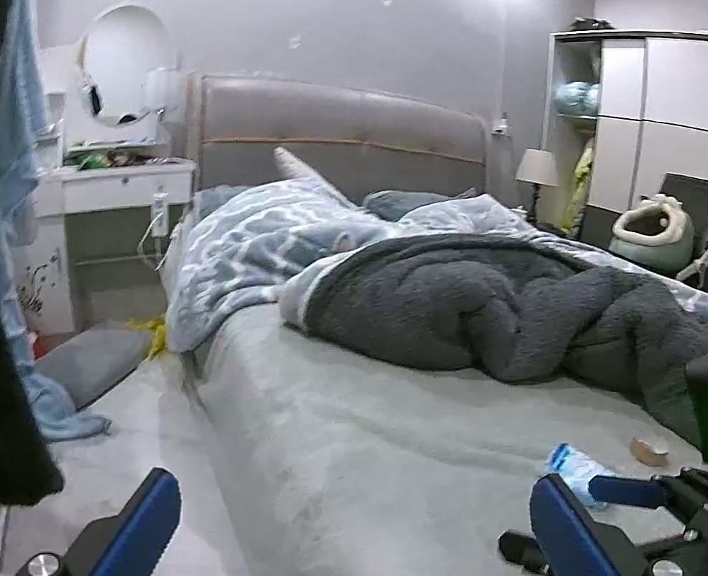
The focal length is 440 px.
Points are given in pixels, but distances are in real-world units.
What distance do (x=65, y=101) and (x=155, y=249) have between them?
776 millimetres

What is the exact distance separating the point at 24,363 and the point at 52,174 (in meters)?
0.68

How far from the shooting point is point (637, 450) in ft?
1.29

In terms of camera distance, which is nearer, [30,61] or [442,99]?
[30,61]

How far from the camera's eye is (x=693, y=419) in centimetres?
41.7

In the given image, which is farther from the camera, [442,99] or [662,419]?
[442,99]

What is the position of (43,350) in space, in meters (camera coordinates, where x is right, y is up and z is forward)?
(-1.096, -0.181, 1.274)

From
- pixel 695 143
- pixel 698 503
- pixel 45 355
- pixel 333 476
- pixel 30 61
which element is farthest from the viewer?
pixel 695 143

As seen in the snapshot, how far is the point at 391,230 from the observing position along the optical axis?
81.4 centimetres

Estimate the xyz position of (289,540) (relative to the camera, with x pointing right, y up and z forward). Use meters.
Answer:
(-0.065, -0.247, 0.383)

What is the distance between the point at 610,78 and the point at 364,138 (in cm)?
162.7

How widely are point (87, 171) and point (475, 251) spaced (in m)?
1.36

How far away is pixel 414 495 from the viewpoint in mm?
342

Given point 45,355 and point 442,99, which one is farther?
point 442,99

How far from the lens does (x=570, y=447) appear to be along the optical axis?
37.7cm

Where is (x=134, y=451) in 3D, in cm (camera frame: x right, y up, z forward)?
(-56.1, -39.8, 96.7)

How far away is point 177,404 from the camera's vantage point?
120.0cm

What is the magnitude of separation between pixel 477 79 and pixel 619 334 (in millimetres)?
2190

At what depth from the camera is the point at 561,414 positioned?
483mm

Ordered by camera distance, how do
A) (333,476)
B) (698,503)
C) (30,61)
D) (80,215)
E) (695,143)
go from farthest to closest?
1. (695,143)
2. (80,215)
3. (30,61)
4. (333,476)
5. (698,503)

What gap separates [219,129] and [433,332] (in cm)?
142.3

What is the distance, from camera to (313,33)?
1.83 m

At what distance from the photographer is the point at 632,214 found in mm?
1857
